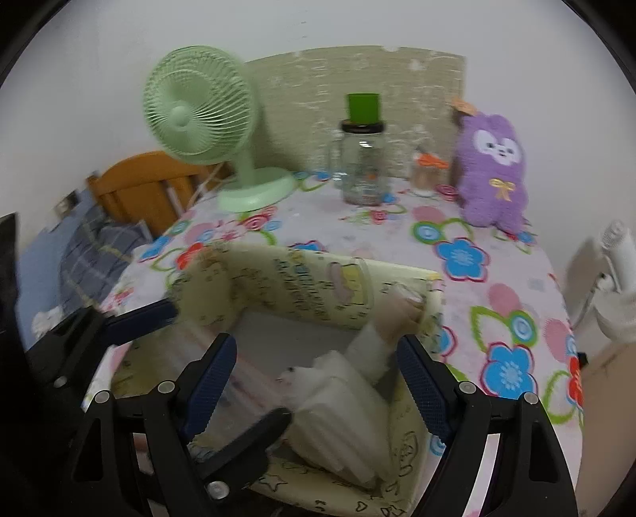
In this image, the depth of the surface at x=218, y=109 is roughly 267 mm.
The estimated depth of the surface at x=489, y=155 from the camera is 284 mm.
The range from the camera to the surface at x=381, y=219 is 367 mm.
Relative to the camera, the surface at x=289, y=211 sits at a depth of 413 mm.
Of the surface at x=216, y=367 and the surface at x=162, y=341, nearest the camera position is the surface at x=216, y=367.
